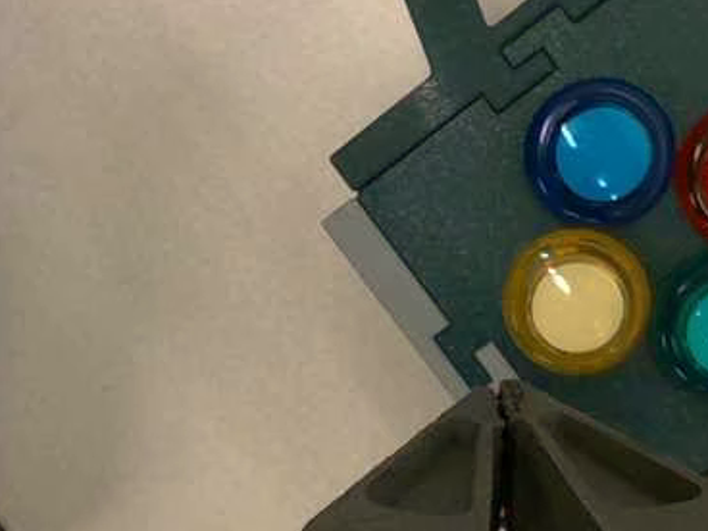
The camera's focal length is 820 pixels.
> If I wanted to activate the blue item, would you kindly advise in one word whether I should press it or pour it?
Press
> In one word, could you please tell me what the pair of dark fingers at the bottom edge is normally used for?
Gripping
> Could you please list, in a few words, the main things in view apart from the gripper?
Coloured round buttons, dark green board, pale surface
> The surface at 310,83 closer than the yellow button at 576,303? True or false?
false
